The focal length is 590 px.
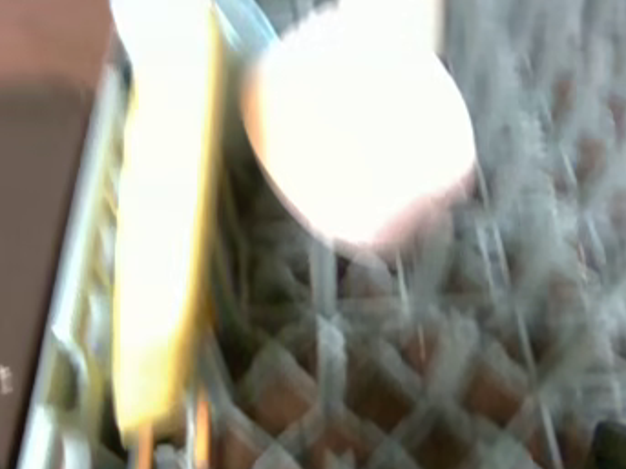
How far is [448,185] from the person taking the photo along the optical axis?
260mm

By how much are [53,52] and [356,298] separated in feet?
1.115

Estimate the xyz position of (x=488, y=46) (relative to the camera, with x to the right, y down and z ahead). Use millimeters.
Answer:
(124, -134, 435)

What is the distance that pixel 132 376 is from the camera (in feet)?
0.585

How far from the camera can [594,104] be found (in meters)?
0.410

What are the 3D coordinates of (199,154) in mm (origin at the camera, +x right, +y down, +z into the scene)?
(-33, -23, 171)

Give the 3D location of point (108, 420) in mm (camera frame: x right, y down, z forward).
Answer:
(-92, 84, 258)

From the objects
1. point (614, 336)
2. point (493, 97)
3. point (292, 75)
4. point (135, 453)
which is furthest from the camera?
point (493, 97)

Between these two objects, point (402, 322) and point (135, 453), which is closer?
point (135, 453)

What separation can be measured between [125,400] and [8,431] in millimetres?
164

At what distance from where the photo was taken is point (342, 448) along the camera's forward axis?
11.56 inches

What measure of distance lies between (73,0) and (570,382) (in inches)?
19.60

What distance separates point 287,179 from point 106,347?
0.110 meters

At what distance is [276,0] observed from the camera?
17.70 inches

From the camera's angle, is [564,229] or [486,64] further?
[486,64]

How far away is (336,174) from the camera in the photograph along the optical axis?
248 millimetres

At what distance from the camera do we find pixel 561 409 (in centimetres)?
29.4

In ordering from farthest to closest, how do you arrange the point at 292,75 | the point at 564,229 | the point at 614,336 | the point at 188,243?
the point at 564,229 → the point at 614,336 → the point at 292,75 → the point at 188,243

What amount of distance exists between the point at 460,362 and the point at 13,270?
0.891ft

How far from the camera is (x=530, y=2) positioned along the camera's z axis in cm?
45.4

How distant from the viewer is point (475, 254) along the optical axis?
1.133ft

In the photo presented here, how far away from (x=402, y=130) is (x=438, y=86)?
0.180ft

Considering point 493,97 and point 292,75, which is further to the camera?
point 493,97
